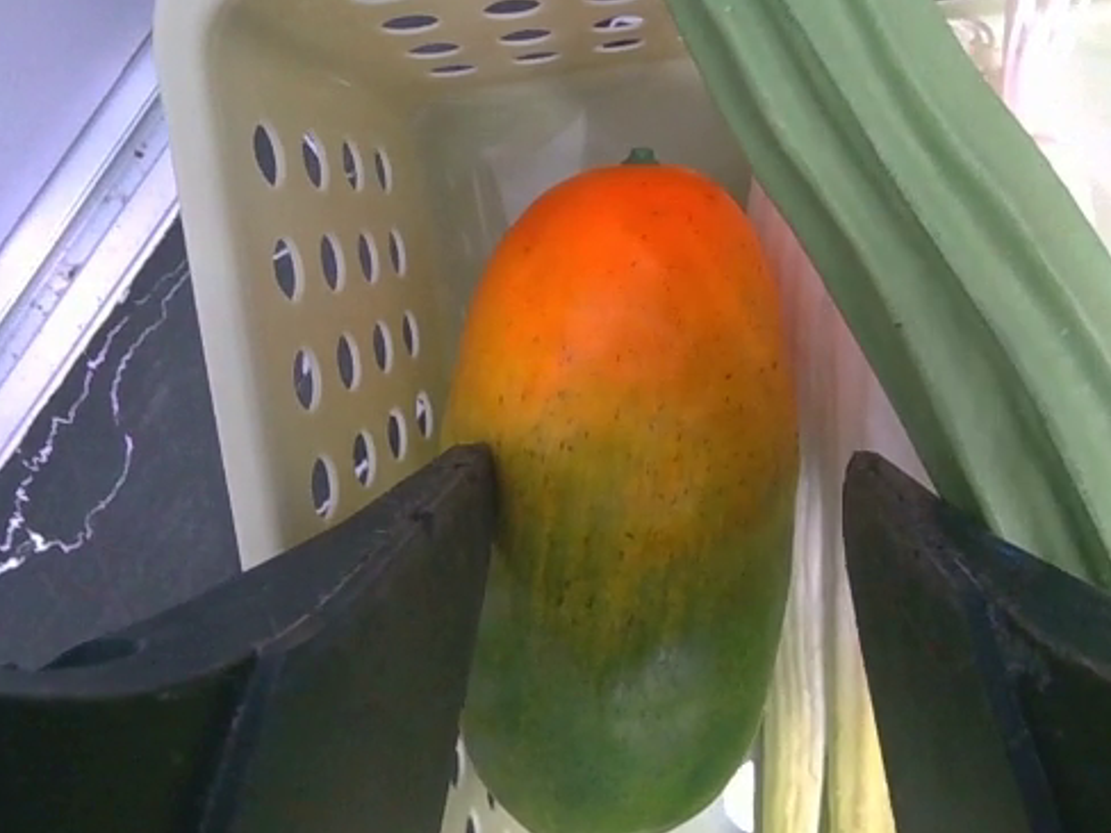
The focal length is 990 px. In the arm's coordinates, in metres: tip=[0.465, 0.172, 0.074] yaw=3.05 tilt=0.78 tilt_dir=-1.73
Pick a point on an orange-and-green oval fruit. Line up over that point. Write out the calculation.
Orange-and-green oval fruit: pixel (627, 401)
Going straight down, the gripper lands at: (663, 472)
Error right in the picture ≈ -0.006 m
Error up in the picture ≈ 0.013 m
Picture right, in the arm's axes = (cos(yaw), sin(yaw)) = (cos(3.05), sin(3.05)) = (-0.996, 0.091)
Picture up, in the arm's axes = (-sin(yaw), cos(yaw)) = (-0.091, -0.996)
Move = error right × picture right + error up × picture up = -0.006 × (-0.996, 0.091) + 0.013 × (-0.091, -0.996) = (0.005, -0.013) m
New position = tip + move = (0.465, 0.172) + (0.005, -0.013) = (0.470, 0.159) m
Distance to move = √(0.005² + (-0.013)²) = 0.014 m
Lined up already (within 0.02 m)? 0.014 < 0.02, so yes
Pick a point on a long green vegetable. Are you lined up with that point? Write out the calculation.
Long green vegetable: pixel (1041, 392)
Going straight down, the gripper lands at: (663, 472)
Error right in the picture ≈ 0.039 m
Error up in the picture ≈ 0.018 m
Picture right, in the arm's axes = (cos(yaw), sin(yaw)) = (cos(3.05), sin(3.05)) = (-0.996, 0.091)
Picture up, in the arm's axes = (-sin(yaw), cos(yaw)) = (-0.091, -0.996)
Move = error right × picture right + error up × picture up = 0.039 × (-0.996, 0.091) + 0.018 × (-0.091, -0.996) = (-0.040, -0.014) m
New position = tip + move = (0.465, 0.172) + (-0.040, -0.014) = (0.425, 0.158) m
Distance to move = √((-0.040)² + (-0.014)²) = 0.042 m
Lined up (within 0.02 m)? 0.042 ≥ 0.02, so no
